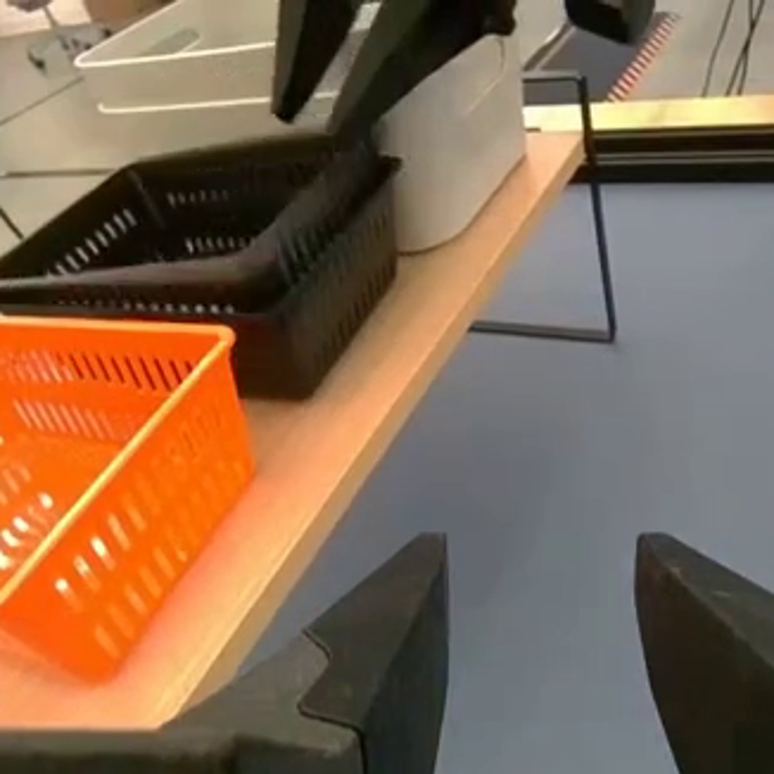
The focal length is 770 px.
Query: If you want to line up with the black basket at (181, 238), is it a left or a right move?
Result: left
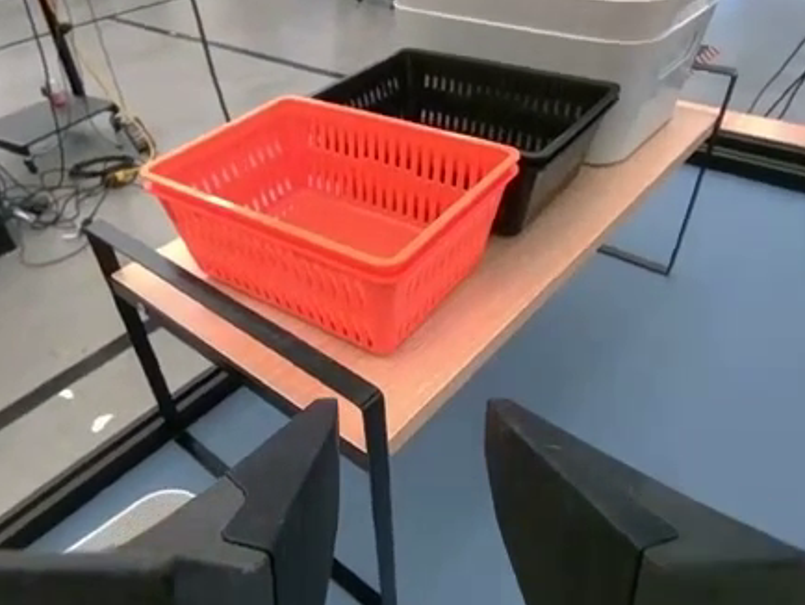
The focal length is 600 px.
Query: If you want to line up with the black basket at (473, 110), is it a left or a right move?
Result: right
